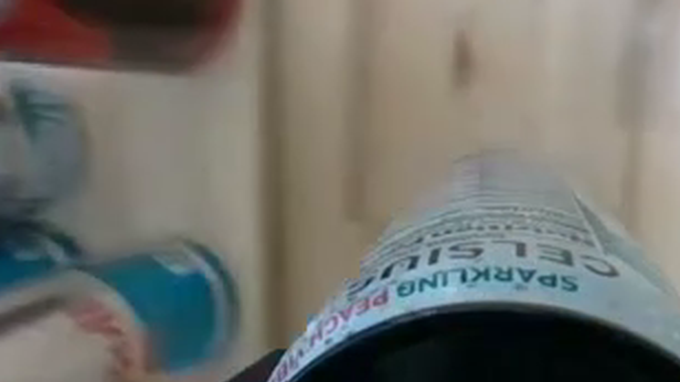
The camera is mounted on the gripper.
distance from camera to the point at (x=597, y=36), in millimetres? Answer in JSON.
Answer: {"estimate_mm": 271}
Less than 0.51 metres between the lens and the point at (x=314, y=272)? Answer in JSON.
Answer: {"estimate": true}
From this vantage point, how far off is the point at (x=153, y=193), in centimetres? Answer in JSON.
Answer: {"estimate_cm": 28.4}
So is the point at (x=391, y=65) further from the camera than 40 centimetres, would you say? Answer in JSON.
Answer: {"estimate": false}
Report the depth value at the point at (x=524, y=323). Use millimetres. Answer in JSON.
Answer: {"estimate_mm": 65}
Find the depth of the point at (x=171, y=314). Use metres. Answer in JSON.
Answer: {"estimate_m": 0.230}
